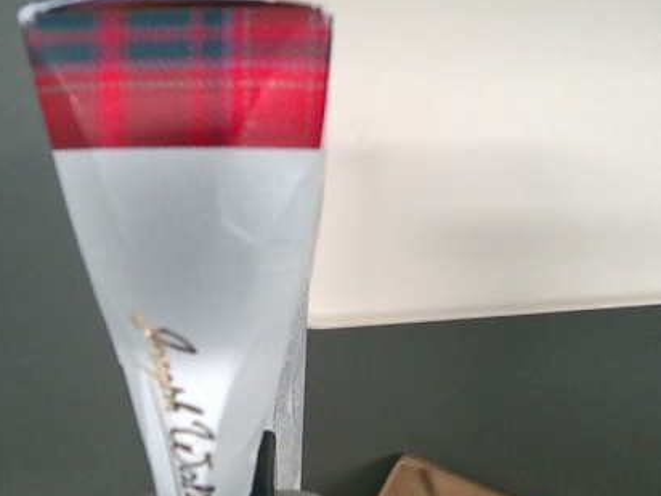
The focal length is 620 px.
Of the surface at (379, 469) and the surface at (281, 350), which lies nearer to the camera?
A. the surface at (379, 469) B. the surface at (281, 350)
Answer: B. the surface at (281, 350)
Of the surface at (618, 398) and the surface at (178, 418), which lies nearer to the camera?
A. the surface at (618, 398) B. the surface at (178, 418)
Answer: B. the surface at (178, 418)
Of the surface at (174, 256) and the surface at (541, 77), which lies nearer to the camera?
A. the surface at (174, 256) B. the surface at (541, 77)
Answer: A. the surface at (174, 256)
